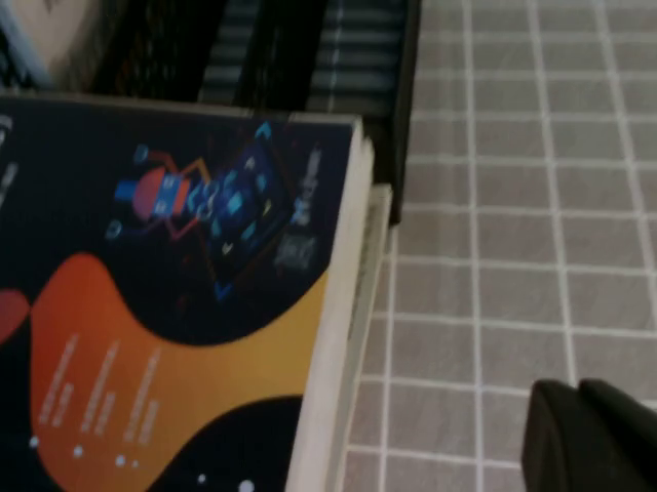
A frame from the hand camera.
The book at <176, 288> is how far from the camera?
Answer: Looks like 241mm.
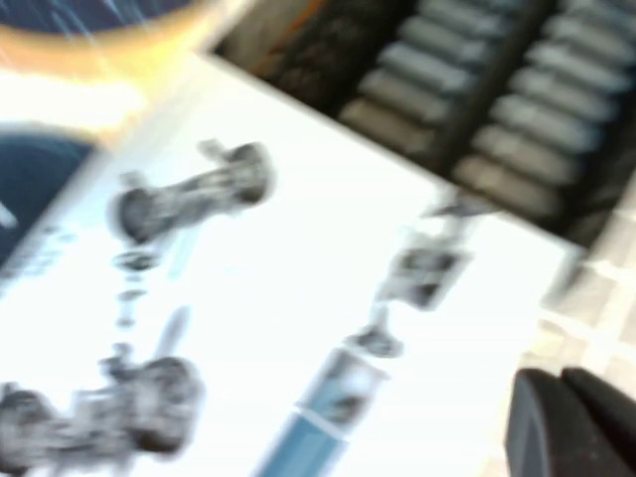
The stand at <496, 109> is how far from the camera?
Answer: Looks like 379mm.
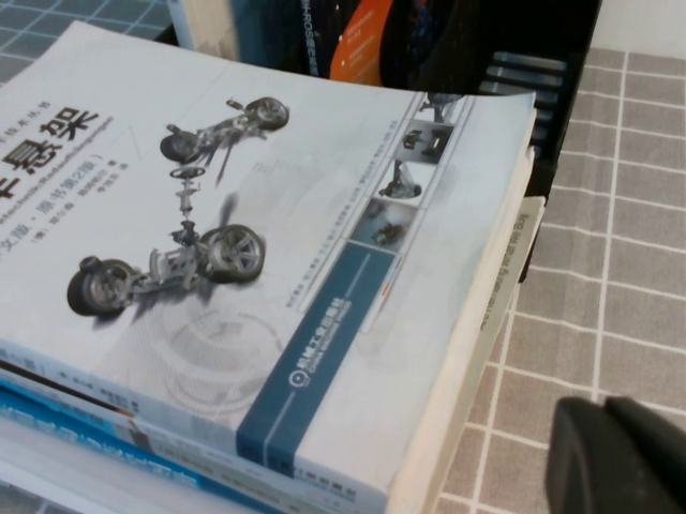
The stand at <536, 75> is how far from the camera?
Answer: Looks like 541mm.
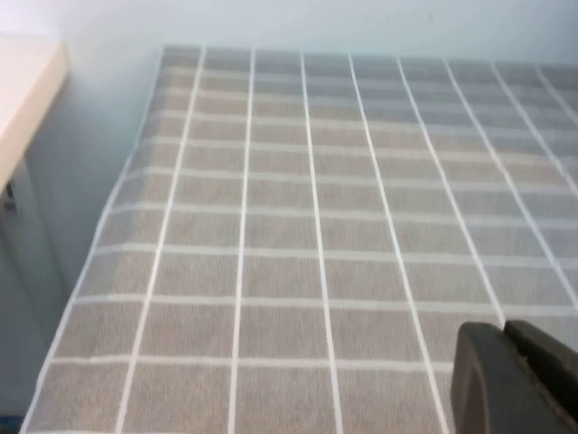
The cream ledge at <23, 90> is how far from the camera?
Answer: Looks like 492mm.
